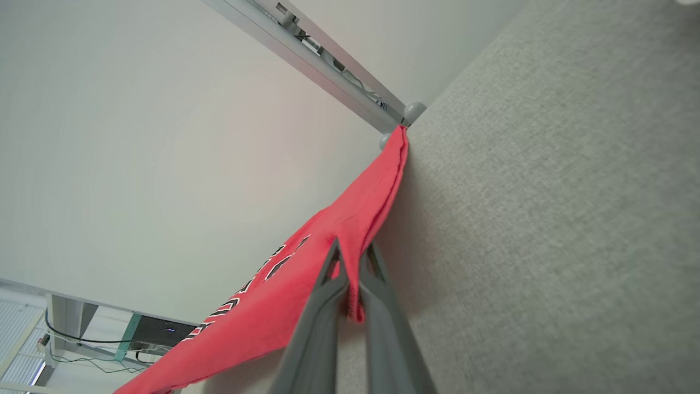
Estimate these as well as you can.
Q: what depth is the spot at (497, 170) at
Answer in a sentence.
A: From the lens, the spot at (497, 170) is about 6 inches away.
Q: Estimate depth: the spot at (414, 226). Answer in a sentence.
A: The spot at (414, 226) has a depth from the camera of 7 inches.
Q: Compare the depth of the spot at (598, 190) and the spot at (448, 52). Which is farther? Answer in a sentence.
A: In terms of distance to the camera, between the spot at (598, 190) and the spot at (448, 52) the larger belongs to the spot at (448, 52).
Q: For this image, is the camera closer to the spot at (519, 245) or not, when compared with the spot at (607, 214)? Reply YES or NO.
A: NO
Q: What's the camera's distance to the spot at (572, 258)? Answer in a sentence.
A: The depth of the spot at (572, 258) is 4 inches.
